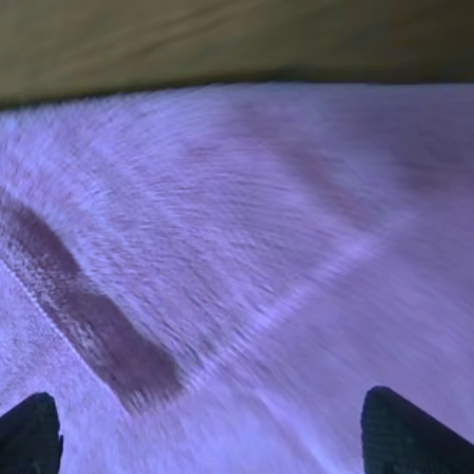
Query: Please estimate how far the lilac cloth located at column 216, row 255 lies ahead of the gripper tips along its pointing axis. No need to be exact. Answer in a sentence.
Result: In the gripper's forward direction, the gap from the tips to the lilac cloth measures 10 centimetres.
